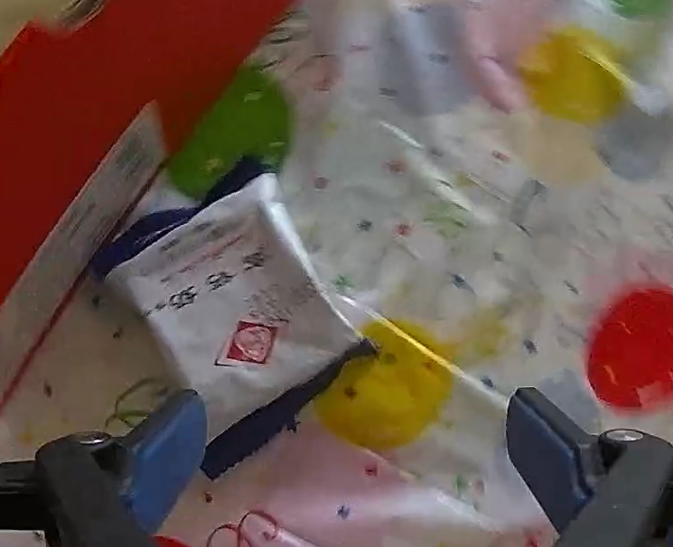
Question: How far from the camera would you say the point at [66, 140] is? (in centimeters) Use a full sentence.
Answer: Along the camera's viewing axis, the point at [66, 140] is 15 centimeters out.

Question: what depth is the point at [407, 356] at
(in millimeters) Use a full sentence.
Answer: Measured from the camera, the point at [407, 356] is 216 millimeters away.

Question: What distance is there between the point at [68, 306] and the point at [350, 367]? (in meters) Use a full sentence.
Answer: The point at [350, 367] lies at a distance from the point at [68, 306] of about 0.09 meters.

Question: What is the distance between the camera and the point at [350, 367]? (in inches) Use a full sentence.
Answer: The distance from the camera to the point at [350, 367] is 8 inches.

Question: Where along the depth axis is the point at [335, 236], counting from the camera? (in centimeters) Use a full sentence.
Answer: The point at [335, 236] sits 22 centimeters from the camera.

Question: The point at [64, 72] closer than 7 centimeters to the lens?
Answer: no

